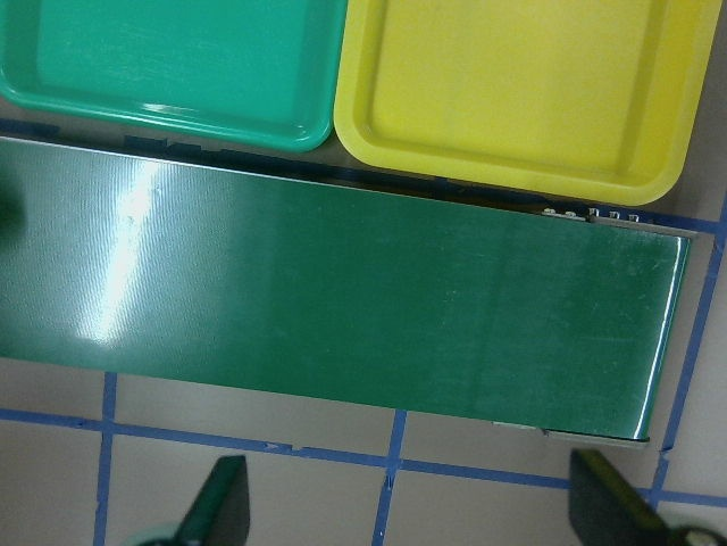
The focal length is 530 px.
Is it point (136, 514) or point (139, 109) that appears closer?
point (139, 109)

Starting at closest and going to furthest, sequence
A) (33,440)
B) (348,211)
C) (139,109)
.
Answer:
1. (348,211)
2. (139,109)
3. (33,440)

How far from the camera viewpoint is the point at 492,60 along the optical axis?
1.322 ft

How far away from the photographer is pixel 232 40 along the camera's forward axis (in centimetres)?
39.6

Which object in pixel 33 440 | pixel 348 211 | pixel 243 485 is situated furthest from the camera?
pixel 33 440

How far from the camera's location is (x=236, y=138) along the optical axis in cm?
38.7

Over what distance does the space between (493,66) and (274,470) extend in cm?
37.9

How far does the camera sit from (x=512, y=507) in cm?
46.7

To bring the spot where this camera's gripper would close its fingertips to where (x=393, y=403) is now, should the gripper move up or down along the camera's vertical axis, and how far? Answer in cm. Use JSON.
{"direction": "down", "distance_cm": 3.7}

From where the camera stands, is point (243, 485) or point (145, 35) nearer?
point (243, 485)

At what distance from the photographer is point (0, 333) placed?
367 mm

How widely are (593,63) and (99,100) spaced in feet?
1.23

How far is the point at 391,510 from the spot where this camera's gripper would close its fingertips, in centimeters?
34.2

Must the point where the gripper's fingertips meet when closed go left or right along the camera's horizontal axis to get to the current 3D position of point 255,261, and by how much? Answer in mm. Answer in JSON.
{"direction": "left", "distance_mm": 90}

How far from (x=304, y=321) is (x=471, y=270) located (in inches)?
4.80

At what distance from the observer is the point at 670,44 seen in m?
0.40

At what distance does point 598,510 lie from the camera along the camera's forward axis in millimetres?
127

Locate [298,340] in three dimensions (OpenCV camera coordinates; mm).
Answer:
(-51, 50, 372)

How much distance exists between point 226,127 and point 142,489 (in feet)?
1.05

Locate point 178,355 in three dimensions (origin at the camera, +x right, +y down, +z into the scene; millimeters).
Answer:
(-136, 61, 372)

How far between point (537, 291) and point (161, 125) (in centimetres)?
29.6

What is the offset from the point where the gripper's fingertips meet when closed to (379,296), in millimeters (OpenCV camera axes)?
(-4, -41, 208)

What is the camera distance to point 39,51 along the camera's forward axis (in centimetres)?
39.3

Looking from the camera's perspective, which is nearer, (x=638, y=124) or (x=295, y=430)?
(x=638, y=124)

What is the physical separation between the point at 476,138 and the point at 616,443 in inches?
9.94

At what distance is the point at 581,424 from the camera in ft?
1.26

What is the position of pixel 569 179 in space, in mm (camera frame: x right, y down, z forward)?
(149, -68, 393)
